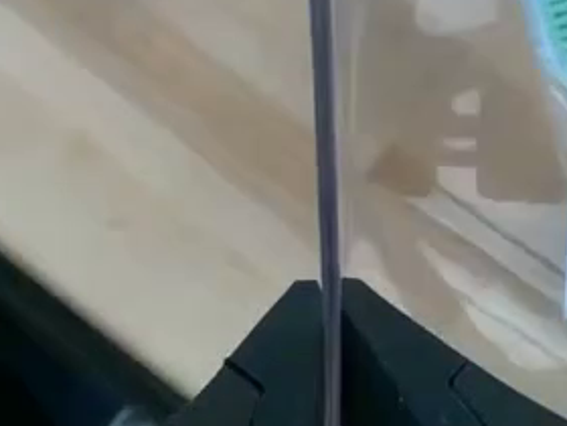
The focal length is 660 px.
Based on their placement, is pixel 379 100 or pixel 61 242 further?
pixel 61 242

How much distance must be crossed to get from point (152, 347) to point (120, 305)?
0.69 inches

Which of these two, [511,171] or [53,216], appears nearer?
[511,171]

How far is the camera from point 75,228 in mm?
210

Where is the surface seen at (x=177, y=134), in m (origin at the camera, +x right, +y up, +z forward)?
(-0.031, 0.023, 0.192)

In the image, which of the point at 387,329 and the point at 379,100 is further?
the point at 379,100

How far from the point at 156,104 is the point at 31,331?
0.094 meters

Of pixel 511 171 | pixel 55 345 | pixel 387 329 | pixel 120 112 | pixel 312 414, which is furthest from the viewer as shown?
pixel 55 345

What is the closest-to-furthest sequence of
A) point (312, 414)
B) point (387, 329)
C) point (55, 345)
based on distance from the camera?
point (312, 414)
point (387, 329)
point (55, 345)

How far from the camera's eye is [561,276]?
0.179 meters

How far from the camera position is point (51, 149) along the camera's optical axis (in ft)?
0.667

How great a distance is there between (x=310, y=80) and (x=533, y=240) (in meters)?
0.074

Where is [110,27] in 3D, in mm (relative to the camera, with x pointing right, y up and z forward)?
(-50, 53, 187)

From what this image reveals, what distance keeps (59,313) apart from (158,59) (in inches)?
3.68

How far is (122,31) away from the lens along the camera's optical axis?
0.613ft

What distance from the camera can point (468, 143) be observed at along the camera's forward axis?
0.572 feet

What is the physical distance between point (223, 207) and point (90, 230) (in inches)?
1.81

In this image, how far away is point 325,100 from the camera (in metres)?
0.178

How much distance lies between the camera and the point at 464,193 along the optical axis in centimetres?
17.9

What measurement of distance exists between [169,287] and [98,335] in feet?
0.109

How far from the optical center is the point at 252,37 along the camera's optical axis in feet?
0.588

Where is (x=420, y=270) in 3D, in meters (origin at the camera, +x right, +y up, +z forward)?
(0.039, -0.016, 0.188)

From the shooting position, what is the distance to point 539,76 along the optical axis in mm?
166
